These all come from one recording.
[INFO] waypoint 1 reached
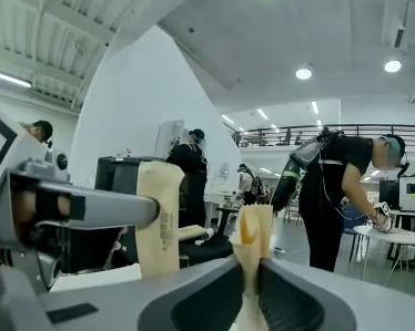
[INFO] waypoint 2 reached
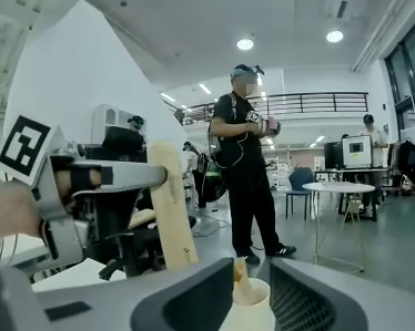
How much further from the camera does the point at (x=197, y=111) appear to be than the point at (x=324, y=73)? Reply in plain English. Roughly 2.71 m farther from the camera.
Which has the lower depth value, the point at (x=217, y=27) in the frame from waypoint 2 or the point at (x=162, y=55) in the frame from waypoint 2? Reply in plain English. The point at (x=217, y=27) in the frame from waypoint 2 is the nearer one.
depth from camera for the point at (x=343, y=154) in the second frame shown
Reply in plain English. It's roughly 1.82 m from the lens.
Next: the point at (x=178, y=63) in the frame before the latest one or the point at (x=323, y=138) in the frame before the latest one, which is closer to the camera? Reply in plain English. The point at (x=323, y=138) in the frame before the latest one is closer.
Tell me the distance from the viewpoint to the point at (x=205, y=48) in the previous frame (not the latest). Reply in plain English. Somewhere near 5.53 m.
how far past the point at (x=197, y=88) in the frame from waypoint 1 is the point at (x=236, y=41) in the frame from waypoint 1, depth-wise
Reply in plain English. 1.10 m.
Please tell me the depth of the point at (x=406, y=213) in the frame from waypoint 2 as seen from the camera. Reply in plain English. I'd say 1.32 m.
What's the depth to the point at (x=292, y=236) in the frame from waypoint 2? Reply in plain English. About 1.62 m.
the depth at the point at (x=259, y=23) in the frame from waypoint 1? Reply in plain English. Approximately 4.01 m.
